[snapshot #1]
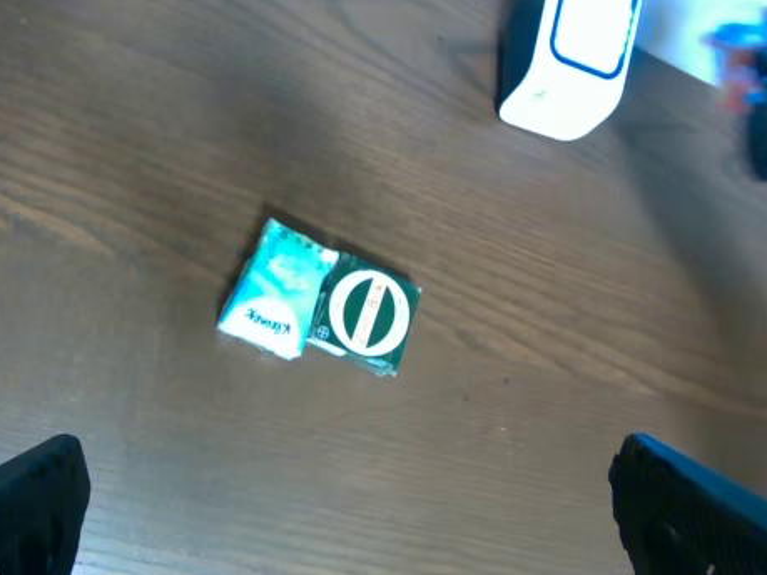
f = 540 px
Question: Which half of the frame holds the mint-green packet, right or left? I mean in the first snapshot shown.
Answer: left

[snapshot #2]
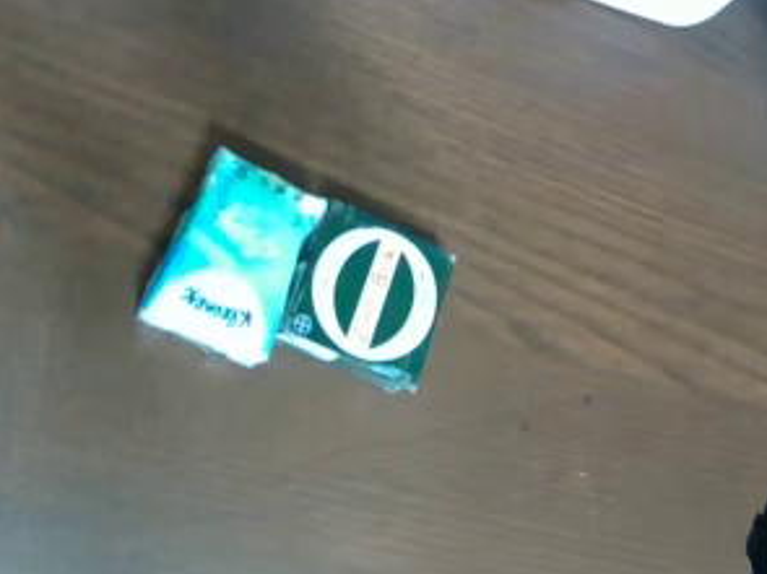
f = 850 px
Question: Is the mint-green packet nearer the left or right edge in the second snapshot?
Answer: left

